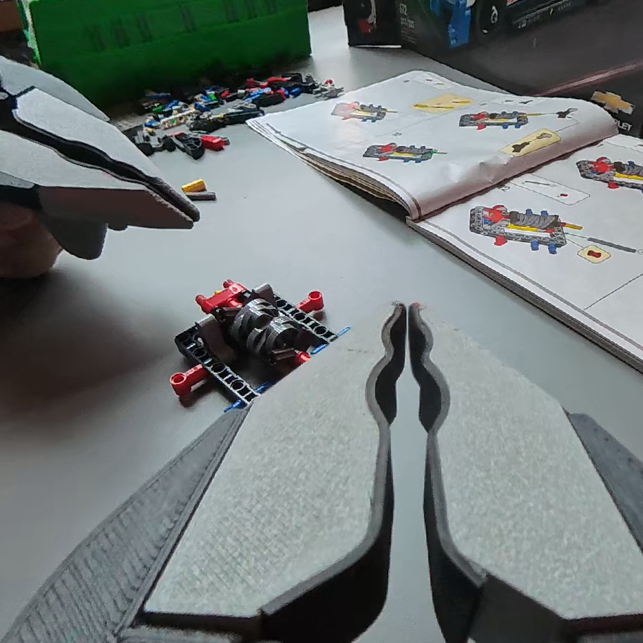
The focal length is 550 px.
what depth is pixel (x=451, y=439) at
I need it in cm. Answer in a sentence.
Along the camera's viewing axis, pixel (x=451, y=439) is 8.7 centimetres out.

I want to know how far pixel (x=471, y=610) is from the camera. I need it in cm. Answer in a sentence.
Judging by eye, pixel (x=471, y=610) is 6.6 centimetres from the camera.

Tell me the distance from the viewpoint to pixel (x=583, y=23). I need it in cm. Answer in a sentence.
Seen from the camera, pixel (x=583, y=23) lies at a depth of 40.5 centimetres.

How far off is pixel (x=542, y=396) from whoever took this picture (cm)? Answer in a sentence.
Pixel (x=542, y=396) lies at roughly 9.5 centimetres from the camera.

In terms of depth, which comes first from the camera: pixel (x=532, y=561) or pixel (x=460, y=155)? Answer in a sentence.
Looking at pixel (x=532, y=561) and pixel (x=460, y=155), what sits nearer the lens is pixel (x=532, y=561).

